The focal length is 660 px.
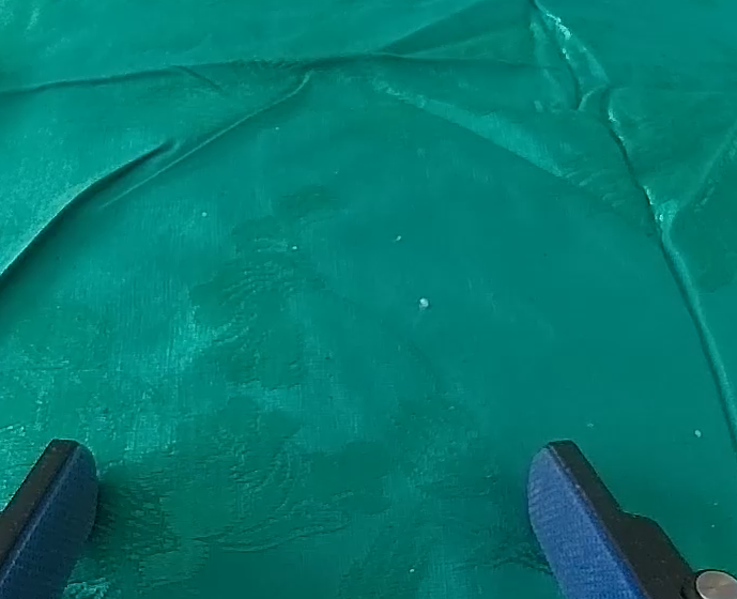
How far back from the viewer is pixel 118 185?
16.6 cm

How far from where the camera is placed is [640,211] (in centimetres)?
17.1

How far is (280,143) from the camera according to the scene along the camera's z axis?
0.178m

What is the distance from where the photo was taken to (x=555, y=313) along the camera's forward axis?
15.0cm

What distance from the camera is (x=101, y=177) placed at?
0.550 feet

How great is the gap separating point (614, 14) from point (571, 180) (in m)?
0.111

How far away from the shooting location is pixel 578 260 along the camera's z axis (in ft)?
0.523

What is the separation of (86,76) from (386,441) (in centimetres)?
15.4

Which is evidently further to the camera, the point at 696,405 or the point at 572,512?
the point at 696,405

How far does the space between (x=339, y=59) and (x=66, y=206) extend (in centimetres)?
9.8

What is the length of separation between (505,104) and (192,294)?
0.112 meters

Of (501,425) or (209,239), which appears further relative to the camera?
(209,239)

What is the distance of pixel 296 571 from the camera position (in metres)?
0.113

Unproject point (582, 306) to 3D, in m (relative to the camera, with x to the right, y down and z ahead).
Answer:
(0.051, 0.002, 0.151)

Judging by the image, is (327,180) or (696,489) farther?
(327,180)

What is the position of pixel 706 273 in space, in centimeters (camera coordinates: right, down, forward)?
(9.0, -0.6, 15.9)

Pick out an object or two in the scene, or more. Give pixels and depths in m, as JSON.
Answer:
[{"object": "bed", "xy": [367, 105], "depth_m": 0.190}]

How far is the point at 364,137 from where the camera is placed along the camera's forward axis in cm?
18.1
